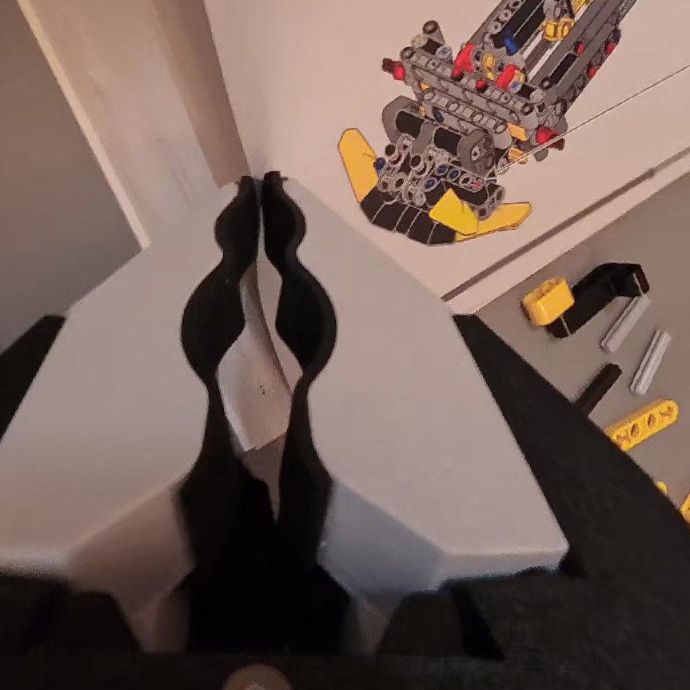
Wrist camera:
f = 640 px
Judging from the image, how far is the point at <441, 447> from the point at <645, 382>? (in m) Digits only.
0.170

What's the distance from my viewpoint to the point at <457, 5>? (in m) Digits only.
0.172

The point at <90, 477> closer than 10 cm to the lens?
Yes.

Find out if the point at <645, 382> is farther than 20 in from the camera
No.

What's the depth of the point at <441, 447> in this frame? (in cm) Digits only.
8.1

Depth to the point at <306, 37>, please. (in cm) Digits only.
15.2

